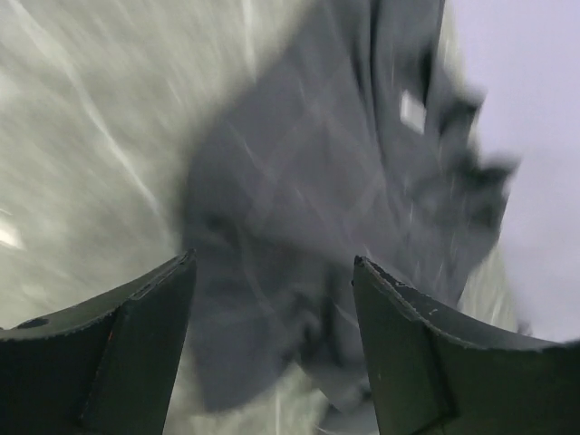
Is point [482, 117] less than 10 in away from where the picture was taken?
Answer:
no
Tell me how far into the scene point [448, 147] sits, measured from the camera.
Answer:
19.5 in
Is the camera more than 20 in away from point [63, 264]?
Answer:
no
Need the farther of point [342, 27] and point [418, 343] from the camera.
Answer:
point [342, 27]
